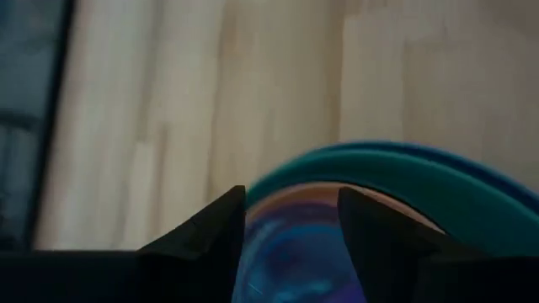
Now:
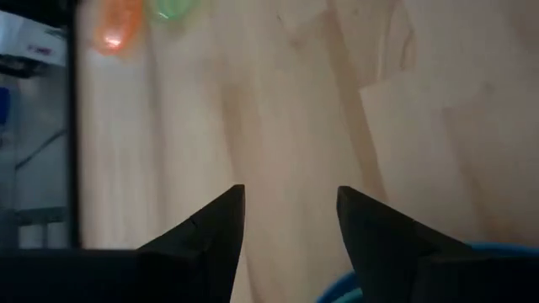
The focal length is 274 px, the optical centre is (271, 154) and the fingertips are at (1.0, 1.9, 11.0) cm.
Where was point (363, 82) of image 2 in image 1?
[349, 10]
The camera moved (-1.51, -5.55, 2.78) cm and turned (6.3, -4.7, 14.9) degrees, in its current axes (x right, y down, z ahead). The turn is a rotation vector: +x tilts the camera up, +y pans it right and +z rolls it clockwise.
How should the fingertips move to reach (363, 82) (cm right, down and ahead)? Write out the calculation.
In image 1: (349, 10)
Lens distortion: small
With the camera's turn undone = (349, 10) rotated by (-6.3, 4.7, -14.9) degrees = (334, 27)
Disparity in y = 27 - 82 = -55 px
Pixels from centre = 27 - 154 = -127 px
Depth = (focal length * move down - pixels from centre * move ahead) / disparity = (274 * (-5.55) - (-127) * 2.78) / (-55) = (-1520.7 - (-353.06)) / (-55) = -1167.64 / (-55) = 21.2 cm
Right of the camera = (x - centre x) * depth / focal length = (363 - 271) * 21.2 / 274 = 7.1 cm
Down from the camera = (y - centre y) * depth / focal length = (82 - 154) * 21.2 / 274 = -5.6 cm
From the fingertips = (right, down, depth) - fingertips = (7.1, -5.6, 21.2) - (1.0, 1.9, 11.0) = (6.1, -7.5, 10.2) cm
Is that point where the fingertips would close? no
